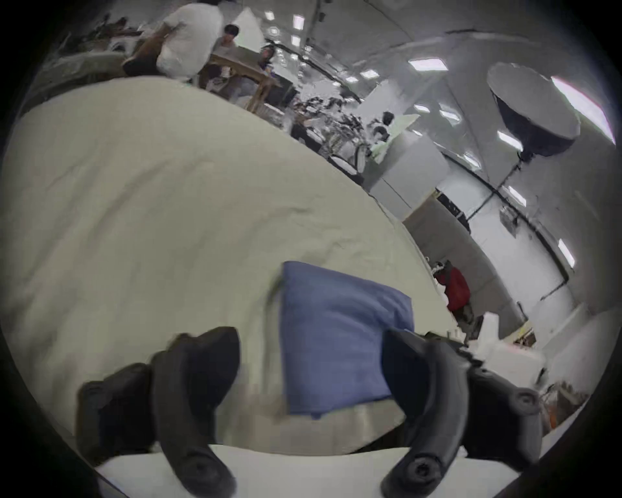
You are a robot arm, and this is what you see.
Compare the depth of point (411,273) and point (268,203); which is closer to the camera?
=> point (268,203)
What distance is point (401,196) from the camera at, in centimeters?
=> 316.0 centimetres
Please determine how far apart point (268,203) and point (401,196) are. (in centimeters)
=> 348.7 centimetres
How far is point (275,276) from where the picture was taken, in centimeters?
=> 21.7 centimetres
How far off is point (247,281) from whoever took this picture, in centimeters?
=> 18.7 centimetres
